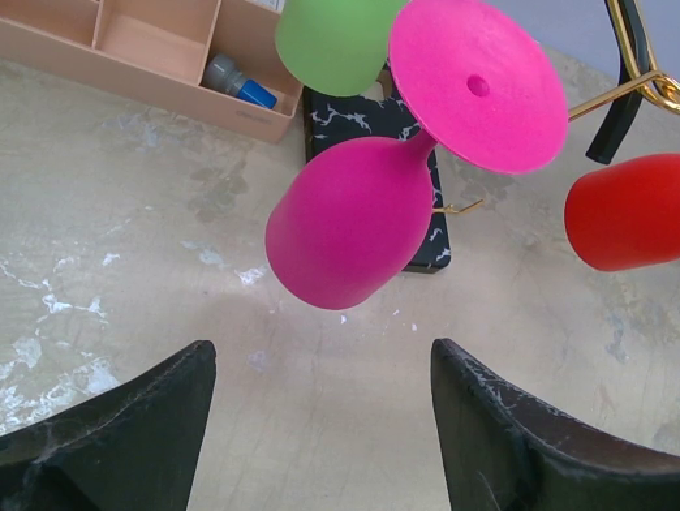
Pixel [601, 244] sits 14.3 in from the camera.
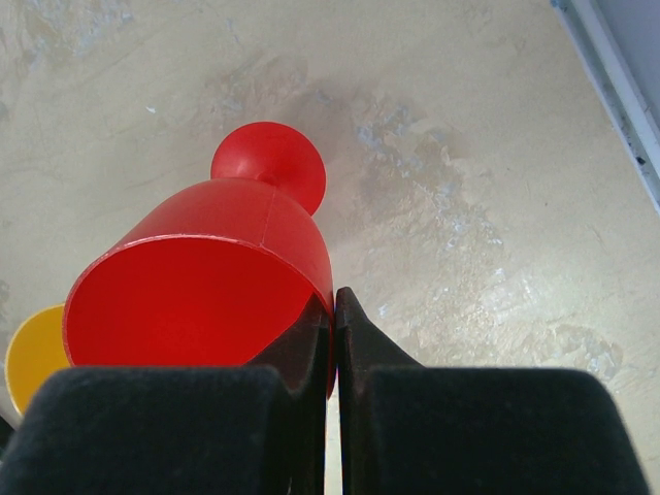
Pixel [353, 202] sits 12.6 in from the camera.
